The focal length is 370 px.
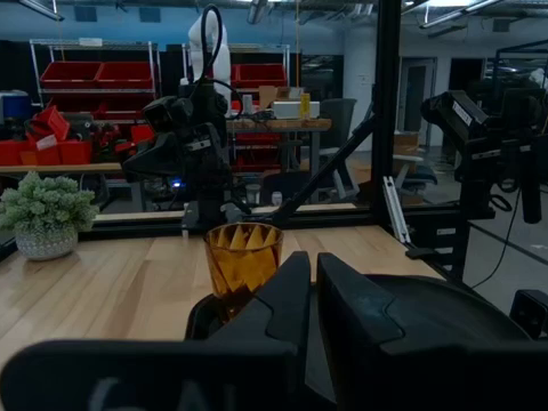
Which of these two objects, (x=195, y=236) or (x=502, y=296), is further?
(x=502, y=296)

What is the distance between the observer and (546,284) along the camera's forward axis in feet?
7.076

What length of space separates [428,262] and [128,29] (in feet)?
16.735

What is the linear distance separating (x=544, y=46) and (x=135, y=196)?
5157 mm

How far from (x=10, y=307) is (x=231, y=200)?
0.403 m

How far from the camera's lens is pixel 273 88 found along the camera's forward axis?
2596 millimetres

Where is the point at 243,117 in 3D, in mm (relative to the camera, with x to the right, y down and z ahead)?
(-178, -523, 2199)

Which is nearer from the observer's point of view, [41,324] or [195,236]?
[41,324]

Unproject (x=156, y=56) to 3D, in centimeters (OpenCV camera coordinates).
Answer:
(-114.1, -145.4, 363.6)

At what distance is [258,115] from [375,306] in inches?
87.76

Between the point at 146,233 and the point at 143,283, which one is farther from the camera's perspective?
the point at 146,233

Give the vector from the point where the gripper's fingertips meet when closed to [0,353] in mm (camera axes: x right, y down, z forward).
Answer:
(-310, 140, 294)

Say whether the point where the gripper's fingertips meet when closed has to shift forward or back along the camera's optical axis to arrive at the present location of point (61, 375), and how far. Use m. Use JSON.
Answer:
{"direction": "back", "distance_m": 0.072}

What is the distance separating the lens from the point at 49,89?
348.8cm

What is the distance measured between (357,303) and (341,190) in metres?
2.292

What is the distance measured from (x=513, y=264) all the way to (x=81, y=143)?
276.8cm

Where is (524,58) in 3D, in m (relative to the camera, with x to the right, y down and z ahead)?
(3.228, -1.891, 4.638)

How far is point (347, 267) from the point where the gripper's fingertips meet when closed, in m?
0.018

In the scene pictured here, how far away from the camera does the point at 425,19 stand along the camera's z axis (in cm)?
461.5

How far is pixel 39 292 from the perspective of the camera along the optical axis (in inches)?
20.83

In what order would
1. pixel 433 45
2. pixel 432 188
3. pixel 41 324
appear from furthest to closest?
pixel 433 45
pixel 432 188
pixel 41 324

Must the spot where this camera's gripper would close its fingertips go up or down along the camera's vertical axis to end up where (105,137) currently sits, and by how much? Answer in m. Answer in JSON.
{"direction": "up", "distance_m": 0.403}

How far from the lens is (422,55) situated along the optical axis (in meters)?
4.781

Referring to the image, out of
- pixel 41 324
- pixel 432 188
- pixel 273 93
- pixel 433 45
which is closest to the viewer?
pixel 41 324

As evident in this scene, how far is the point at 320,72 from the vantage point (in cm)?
501.3

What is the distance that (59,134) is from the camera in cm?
204.1

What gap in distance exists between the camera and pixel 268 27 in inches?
194.48
